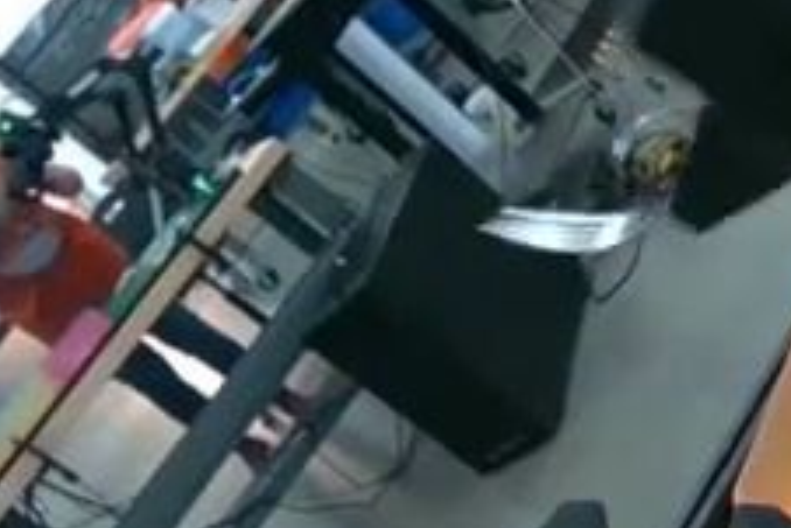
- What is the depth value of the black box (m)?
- Somewhere near 2.512 meters.
